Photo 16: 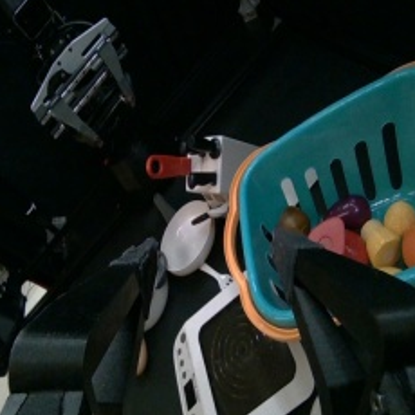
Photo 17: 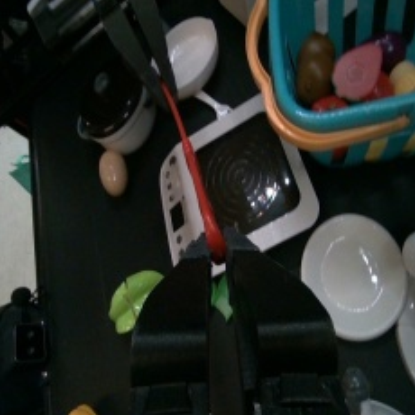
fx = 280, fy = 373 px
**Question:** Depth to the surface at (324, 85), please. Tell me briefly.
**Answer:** Somewhere near 0.312 meters.

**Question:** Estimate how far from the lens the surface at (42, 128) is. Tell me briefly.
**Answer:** About 0.539 meters.

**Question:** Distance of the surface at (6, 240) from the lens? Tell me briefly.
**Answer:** I'd estimate 1.511 meters.

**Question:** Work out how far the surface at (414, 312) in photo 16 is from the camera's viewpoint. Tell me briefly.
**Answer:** Depth: 0.073 meters.

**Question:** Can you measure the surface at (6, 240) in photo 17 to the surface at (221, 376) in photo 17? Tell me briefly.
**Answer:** ~1.649 meters

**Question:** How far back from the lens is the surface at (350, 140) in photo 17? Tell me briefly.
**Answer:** It's 0.227 meters away.

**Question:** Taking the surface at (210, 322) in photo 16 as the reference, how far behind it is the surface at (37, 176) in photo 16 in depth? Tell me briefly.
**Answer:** That's about 0.295 meters.

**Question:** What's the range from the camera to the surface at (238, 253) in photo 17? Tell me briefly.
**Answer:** The surface at (238, 253) in photo 17 sits about 0.114 meters away.

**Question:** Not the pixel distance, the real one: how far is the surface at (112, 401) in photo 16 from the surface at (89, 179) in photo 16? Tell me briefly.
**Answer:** Around 0.731 meters, point to point.

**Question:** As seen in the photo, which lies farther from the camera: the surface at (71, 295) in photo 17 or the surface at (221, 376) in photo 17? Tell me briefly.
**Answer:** The surface at (71, 295) in photo 17, I'd say.

